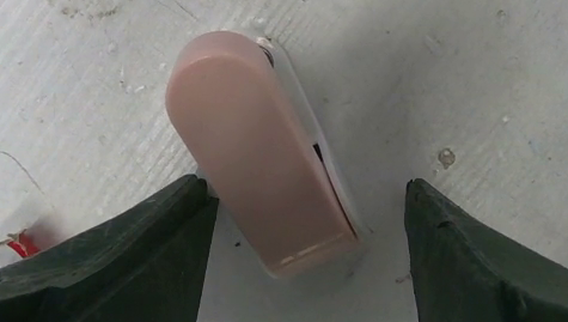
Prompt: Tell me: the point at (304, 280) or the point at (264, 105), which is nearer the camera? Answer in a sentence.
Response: It looks like the point at (264, 105) is nearer.

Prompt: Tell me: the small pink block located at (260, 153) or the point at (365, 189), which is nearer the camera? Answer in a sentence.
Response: It looks like the small pink block located at (260, 153) is nearer.

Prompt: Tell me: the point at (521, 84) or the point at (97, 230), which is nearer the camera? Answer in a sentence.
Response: It looks like the point at (97, 230) is nearer.

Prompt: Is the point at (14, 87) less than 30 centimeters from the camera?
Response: Yep

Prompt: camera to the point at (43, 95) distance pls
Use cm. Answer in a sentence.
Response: The depth is 15.5 centimeters.

